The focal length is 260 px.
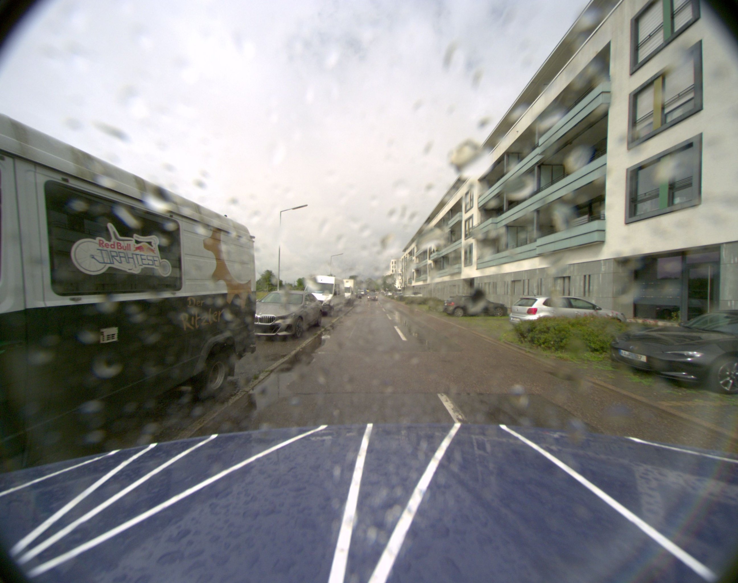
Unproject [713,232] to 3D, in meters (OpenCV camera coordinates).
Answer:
(12.18, -2.18, 9.19)

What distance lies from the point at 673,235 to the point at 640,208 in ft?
7.27

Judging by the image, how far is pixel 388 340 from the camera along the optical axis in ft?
28.6

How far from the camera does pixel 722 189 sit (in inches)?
354

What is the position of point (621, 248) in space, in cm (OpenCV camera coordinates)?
(1225, -225, 1264)

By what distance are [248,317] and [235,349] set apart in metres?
0.61

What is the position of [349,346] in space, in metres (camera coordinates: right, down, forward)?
(-0.63, 1.58, 7.84)

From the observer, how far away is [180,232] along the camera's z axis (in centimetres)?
300

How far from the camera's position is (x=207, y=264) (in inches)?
136

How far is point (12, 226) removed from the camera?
1514mm

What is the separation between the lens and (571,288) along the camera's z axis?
52.9 feet

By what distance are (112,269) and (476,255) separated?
32012mm

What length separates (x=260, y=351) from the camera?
690cm

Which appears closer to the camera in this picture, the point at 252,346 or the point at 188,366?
the point at 188,366

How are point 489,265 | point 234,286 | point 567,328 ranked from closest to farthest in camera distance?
point 234,286 < point 567,328 < point 489,265

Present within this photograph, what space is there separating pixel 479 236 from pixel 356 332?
23.8 metres

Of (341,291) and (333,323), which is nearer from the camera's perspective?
(333,323)

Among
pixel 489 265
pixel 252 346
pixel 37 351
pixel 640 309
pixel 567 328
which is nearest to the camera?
pixel 37 351

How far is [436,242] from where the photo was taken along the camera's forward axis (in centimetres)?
5117

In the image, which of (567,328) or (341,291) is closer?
(567,328)

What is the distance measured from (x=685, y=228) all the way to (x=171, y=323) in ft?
53.6

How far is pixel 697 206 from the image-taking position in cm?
962

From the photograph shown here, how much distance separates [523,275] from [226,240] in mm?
22333
